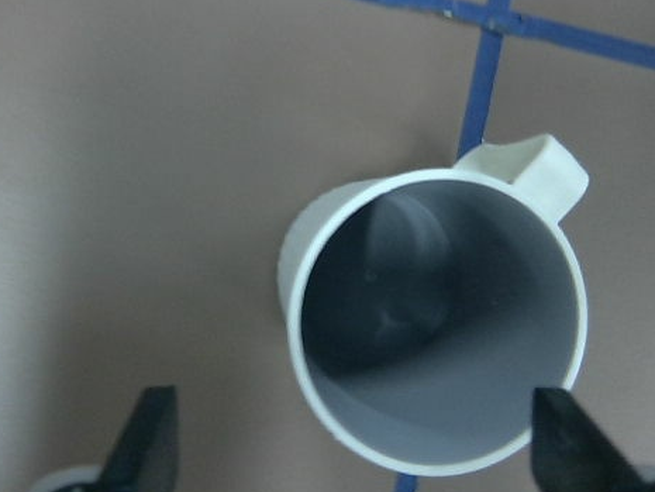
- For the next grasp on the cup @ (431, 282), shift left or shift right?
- In this image, the cup @ (431, 282) sits on the gripper's right.
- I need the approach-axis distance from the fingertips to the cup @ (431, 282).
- The forward offset of the cup @ (431, 282) from the gripper's fingertips along the tool axis is 4.3 in.
